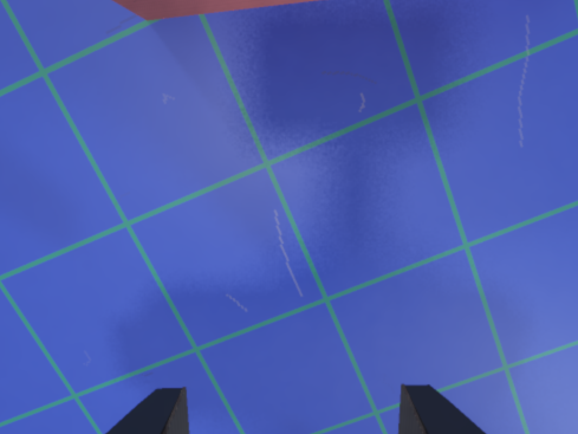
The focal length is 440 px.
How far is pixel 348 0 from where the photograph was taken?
12.9cm

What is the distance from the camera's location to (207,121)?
138 millimetres

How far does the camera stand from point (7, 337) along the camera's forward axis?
15.7 cm

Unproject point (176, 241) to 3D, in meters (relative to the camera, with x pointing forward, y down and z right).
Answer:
(0.147, 0.009, -0.037)

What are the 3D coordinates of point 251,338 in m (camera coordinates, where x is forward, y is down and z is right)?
(0.154, 0.044, -0.014)

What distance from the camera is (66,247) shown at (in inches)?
5.85

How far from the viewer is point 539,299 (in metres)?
0.148

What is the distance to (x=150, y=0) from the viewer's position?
4.40 inches

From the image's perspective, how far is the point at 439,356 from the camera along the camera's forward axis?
0.505ft

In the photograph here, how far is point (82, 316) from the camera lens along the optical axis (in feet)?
0.507

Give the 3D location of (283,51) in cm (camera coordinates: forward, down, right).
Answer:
(13.2, -4.9, -0.2)

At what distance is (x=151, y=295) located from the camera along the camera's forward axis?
0.498 ft
